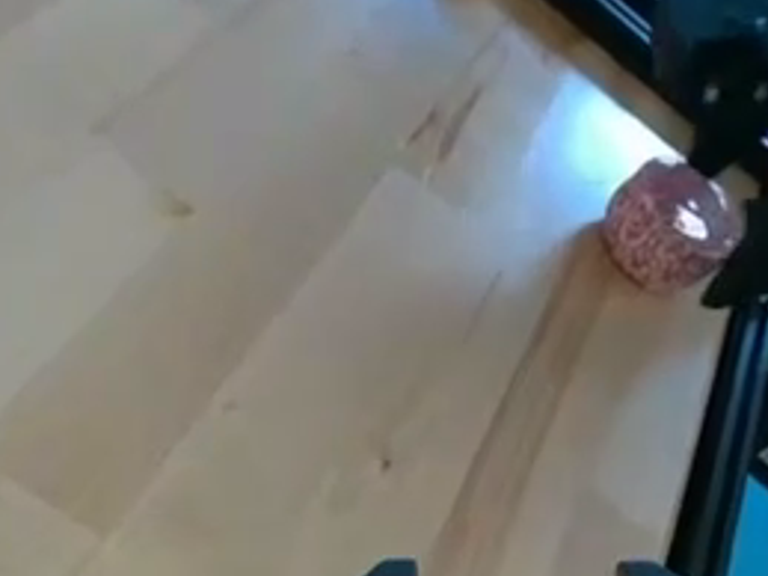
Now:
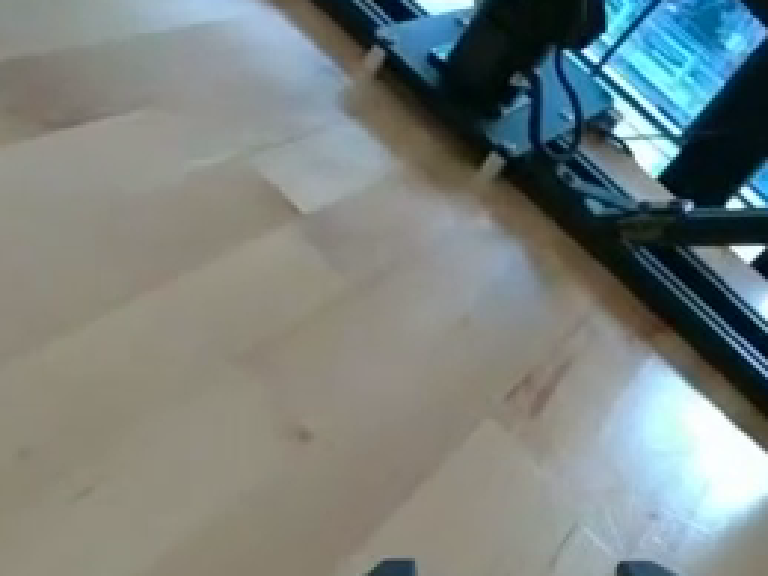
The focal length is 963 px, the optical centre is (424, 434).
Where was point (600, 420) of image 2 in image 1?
[518, 153]
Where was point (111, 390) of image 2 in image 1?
out of view
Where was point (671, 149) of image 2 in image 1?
out of view
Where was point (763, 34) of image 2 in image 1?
out of view
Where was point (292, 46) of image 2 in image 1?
out of view
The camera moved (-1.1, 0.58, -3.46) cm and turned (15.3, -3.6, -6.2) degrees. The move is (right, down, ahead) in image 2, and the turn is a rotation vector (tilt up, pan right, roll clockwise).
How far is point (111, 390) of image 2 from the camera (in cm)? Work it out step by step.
Same point in image 1: out of view, so can't triangulate
Estimated depth ≈ 37.1 cm
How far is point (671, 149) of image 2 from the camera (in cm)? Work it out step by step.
Same point in image 1: out of view, so can't triangulate
Estimated depth ≈ 99.4 cm
